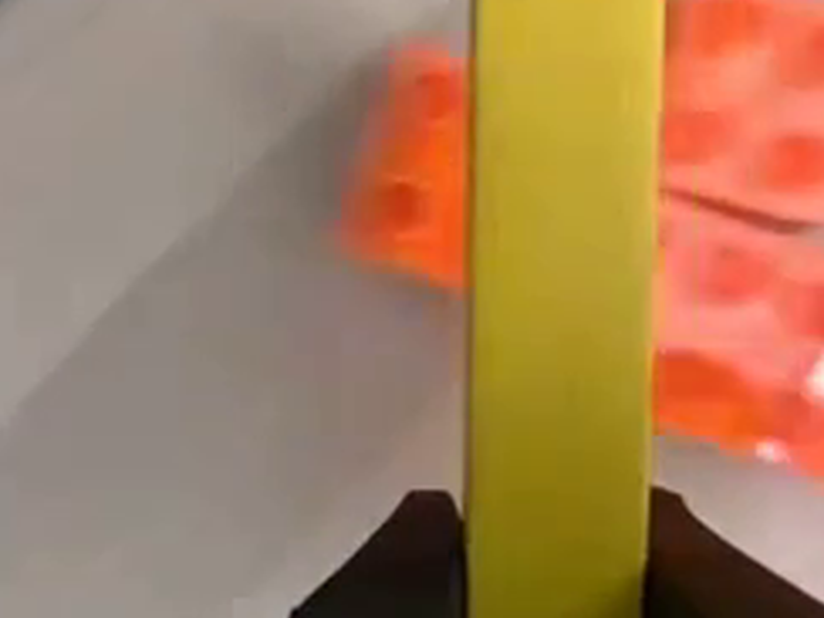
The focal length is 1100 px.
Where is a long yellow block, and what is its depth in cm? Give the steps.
Location: (572, 241)
Edges: (467, 250), (656, 255)
Apparent size = sqrt((656 - 467)^2 + (255 - 250)^2) = 189 px
Actual size ≈ 1.5 cm
Distance from the camera = focal length * actual size / apparent size = 1100 * 1.5 / 189 = 8.7 cm
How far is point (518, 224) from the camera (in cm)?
8.5
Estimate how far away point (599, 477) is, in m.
0.087
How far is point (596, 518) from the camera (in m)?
0.088
